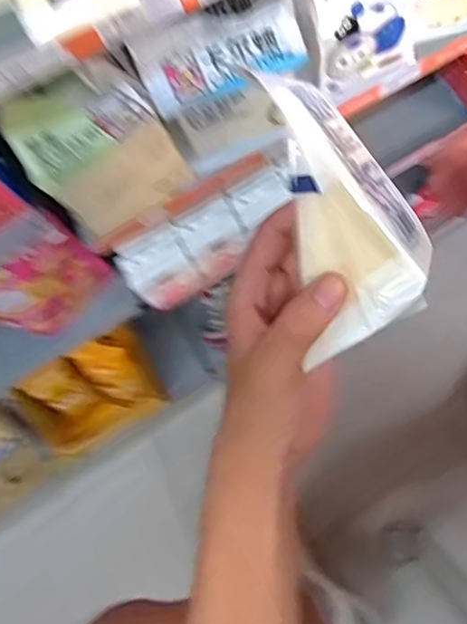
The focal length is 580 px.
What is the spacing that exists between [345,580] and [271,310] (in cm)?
76.5

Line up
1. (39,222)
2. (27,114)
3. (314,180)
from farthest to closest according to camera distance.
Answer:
1. (39,222)
2. (27,114)
3. (314,180)

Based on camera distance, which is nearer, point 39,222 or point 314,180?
point 314,180

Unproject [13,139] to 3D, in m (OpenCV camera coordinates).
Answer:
(-0.156, -0.129, 0.442)

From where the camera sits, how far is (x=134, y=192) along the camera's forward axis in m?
0.526

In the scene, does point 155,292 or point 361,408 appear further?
point 361,408

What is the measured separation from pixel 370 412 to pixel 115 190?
67.1cm

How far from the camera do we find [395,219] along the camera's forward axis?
0.275 meters

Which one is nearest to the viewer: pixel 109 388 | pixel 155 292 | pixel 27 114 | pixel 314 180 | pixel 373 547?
pixel 314 180

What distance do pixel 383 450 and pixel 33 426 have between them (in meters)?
0.537

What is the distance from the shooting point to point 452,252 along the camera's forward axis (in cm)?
96.3

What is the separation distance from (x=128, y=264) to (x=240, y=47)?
0.978 ft

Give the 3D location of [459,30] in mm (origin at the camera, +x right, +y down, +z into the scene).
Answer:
(247, -309, 560)

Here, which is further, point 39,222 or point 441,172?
point 39,222

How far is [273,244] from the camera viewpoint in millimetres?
332

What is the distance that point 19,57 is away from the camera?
1.096ft

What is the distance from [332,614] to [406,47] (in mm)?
664

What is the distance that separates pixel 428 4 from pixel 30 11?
0.407m

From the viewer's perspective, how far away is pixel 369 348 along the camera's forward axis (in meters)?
1.010

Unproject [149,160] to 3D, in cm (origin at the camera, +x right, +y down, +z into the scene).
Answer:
(-7.0, -13.2, 50.6)

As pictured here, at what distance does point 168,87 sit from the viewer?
0.456 metres

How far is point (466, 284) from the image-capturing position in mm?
968

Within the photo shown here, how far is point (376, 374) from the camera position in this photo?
1019 mm
